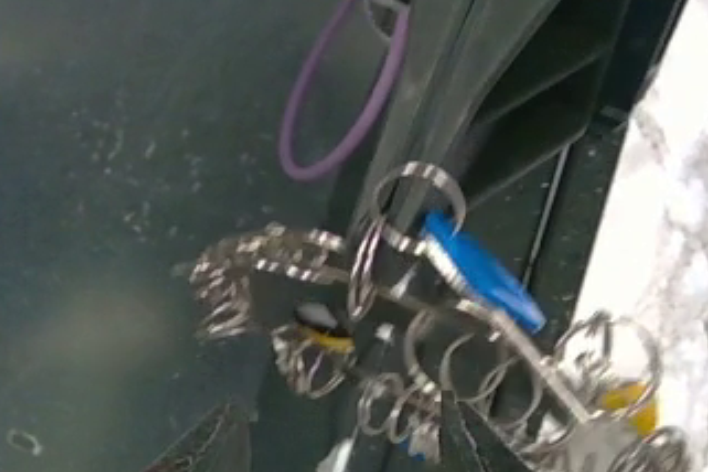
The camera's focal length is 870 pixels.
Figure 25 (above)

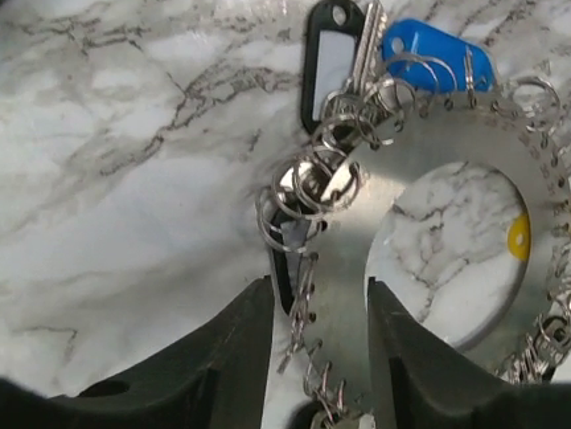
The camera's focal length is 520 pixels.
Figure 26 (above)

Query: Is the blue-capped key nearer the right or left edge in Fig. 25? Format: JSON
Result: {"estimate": "right"}
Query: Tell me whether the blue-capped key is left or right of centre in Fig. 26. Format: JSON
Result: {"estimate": "right"}
